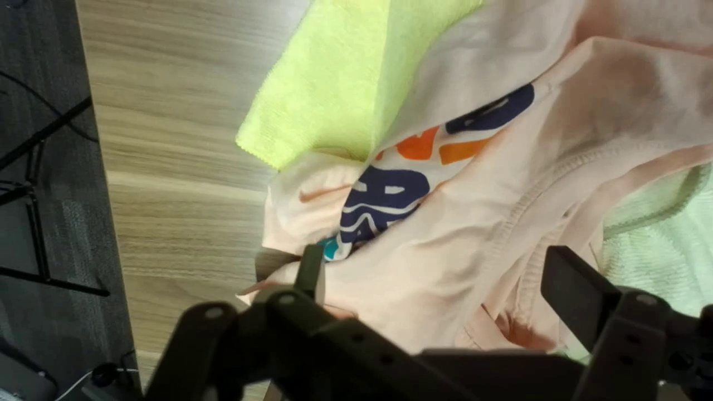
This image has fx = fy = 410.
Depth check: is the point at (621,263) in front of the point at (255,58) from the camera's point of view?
yes

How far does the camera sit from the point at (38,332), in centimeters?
137.8

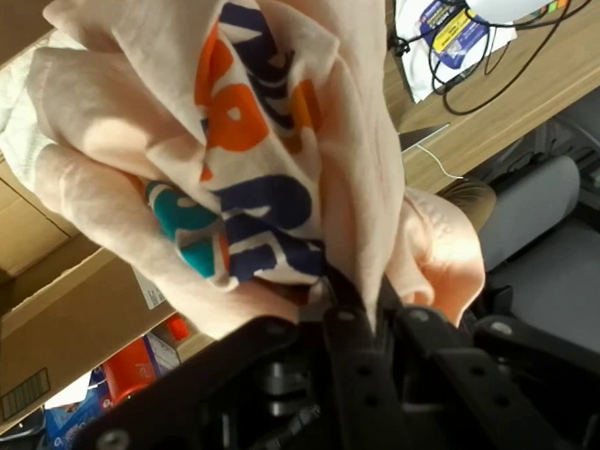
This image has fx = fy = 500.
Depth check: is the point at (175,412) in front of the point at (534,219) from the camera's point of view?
yes

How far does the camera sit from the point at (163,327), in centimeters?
100.4

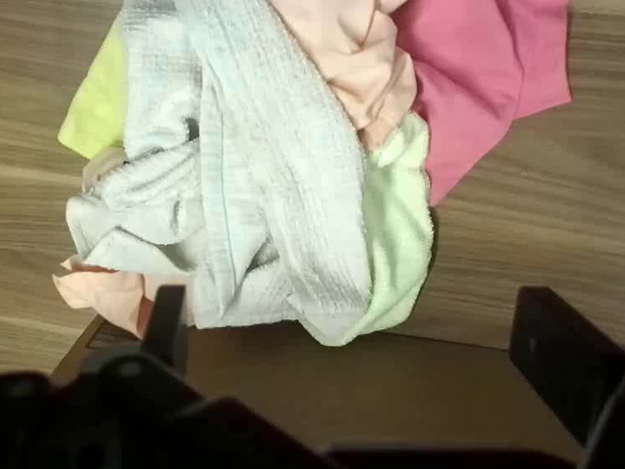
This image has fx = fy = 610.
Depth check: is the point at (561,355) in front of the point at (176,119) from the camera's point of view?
yes

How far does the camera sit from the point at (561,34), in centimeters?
41.0

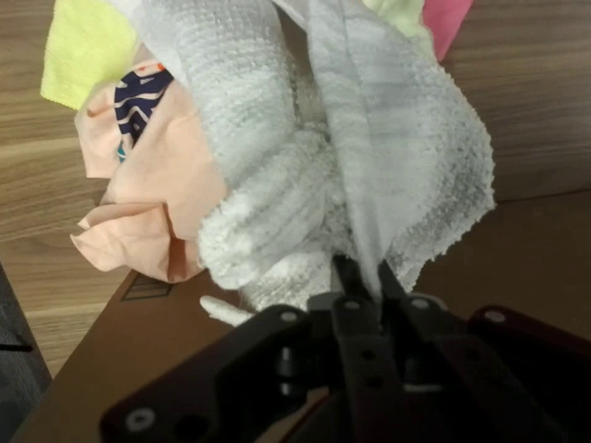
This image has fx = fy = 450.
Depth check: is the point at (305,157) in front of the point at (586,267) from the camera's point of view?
yes

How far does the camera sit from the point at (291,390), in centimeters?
12.1

